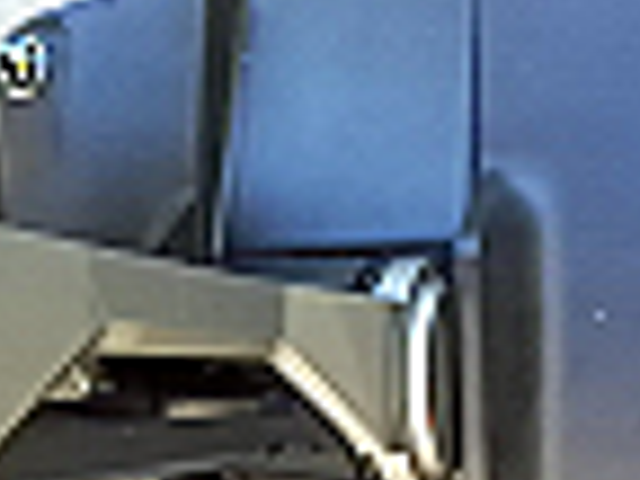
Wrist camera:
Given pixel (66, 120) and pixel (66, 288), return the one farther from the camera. pixel (66, 120)
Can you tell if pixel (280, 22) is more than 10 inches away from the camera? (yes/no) yes
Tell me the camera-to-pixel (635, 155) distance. 17.3 inches
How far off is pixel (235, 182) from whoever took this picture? 22.3 inches
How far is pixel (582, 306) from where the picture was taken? 17.1 inches
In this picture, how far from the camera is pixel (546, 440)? 17.1 inches
